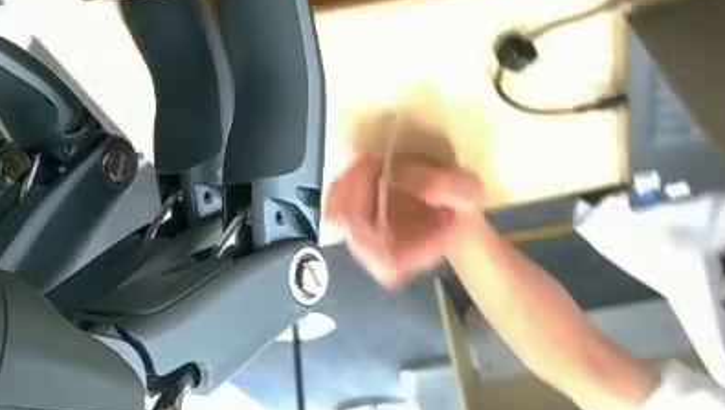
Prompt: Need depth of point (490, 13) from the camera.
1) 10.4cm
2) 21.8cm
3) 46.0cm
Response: 3) 46.0cm

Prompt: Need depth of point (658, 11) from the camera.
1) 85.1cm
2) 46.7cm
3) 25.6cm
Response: 2) 46.7cm

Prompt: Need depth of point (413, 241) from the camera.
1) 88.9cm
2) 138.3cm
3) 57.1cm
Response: 3) 57.1cm

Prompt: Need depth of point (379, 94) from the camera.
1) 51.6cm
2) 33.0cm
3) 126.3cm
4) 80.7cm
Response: 1) 51.6cm

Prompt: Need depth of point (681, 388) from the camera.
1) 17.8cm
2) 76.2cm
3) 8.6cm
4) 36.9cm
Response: 2) 76.2cm

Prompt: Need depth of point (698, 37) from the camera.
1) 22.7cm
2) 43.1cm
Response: 2) 43.1cm

